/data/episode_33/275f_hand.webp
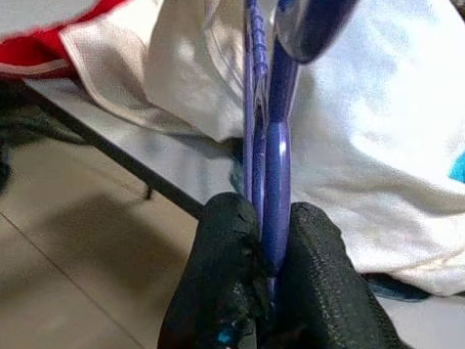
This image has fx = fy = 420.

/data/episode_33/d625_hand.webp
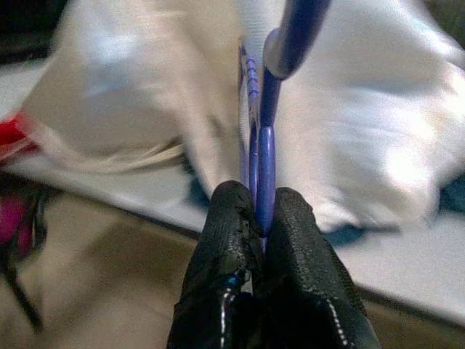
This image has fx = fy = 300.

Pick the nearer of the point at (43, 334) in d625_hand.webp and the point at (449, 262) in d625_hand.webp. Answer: The point at (449, 262) in d625_hand.webp, I think.
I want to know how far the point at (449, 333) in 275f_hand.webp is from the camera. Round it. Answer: Its depth is about 26 centimetres.
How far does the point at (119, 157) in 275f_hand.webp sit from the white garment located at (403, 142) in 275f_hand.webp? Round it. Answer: About 23 centimetres apart.
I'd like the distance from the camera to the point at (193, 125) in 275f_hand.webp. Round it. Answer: Depth: 39 centimetres.
